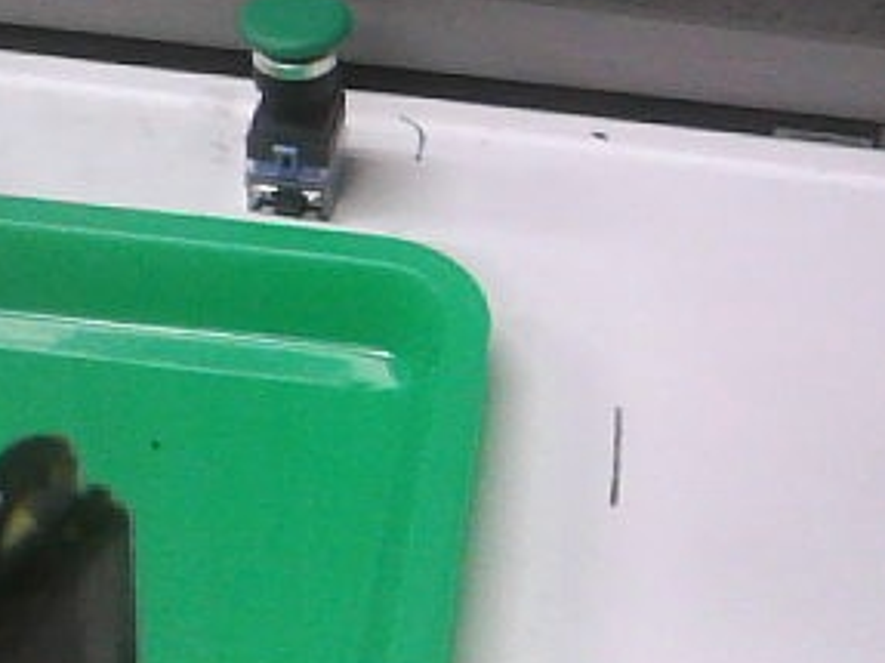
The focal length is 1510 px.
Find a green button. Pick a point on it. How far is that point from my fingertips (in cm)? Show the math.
Where the fingertips would meet: at (559, 535), depth ~ 11.7 cm
Green button: at (294, 23), depth ~ 50.3 cm
Ahead = object depth - fingertip depth = 50.3 - 11.7 = 38.6 cm
Right of the fingertips ~ -7.8 cm
Down from the fingertips ~ -6.4 cm
Total distance = sqrt(ahead**2 + right**2 + down**2) = sqrt(38.6**2 + (-7.8)**2 + (-6.4)**2) = 39.9 cm
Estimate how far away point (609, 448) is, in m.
0.463
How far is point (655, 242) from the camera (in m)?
0.538
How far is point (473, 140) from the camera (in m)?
0.578
